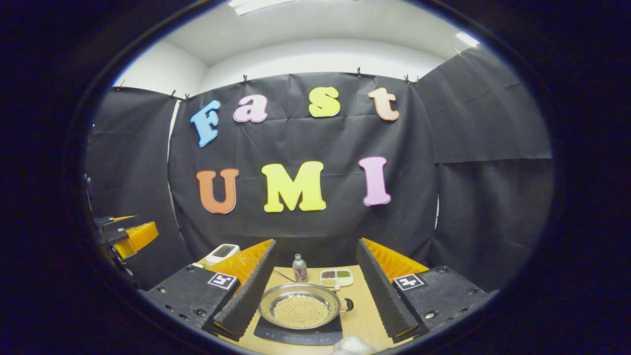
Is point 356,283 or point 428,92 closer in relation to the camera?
point 356,283

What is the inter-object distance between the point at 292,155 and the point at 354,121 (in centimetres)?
42.9

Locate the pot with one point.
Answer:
(299,311)

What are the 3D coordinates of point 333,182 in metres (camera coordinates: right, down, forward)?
(0.091, 0.009, 0.863)

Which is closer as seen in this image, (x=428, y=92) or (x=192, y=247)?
(x=428, y=92)

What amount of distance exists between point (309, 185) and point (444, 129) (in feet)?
2.98

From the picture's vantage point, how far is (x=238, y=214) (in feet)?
2.86

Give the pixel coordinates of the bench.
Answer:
(362, 315)

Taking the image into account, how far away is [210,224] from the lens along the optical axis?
874mm

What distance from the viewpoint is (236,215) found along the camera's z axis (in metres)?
0.87

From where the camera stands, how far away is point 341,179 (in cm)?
86.0

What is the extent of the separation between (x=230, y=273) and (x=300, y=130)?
0.91 metres

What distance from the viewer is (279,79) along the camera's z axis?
2.946 ft

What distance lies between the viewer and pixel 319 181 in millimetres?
868

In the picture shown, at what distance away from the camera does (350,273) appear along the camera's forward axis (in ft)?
2.19

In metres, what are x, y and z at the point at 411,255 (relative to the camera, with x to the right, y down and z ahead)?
(0.638, 0.563, 0.811)

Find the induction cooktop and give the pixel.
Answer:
[300,335]

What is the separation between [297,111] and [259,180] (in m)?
0.52

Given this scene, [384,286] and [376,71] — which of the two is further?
[376,71]

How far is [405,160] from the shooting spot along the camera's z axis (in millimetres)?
833
